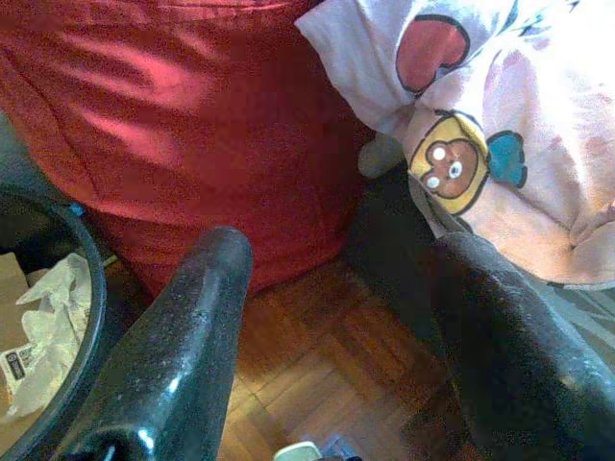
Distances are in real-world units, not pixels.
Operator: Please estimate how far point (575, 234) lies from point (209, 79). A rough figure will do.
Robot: I'd say 0.31 m.
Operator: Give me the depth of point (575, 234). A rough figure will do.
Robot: 0.27 m or so.
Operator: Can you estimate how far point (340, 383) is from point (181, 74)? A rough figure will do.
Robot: Close to 0.49 m.
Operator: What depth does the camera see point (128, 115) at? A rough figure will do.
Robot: The depth is 0.32 m.
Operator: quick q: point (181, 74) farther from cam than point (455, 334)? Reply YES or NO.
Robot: YES
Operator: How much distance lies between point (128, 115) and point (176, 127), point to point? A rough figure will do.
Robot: I'd say 0.04 m.
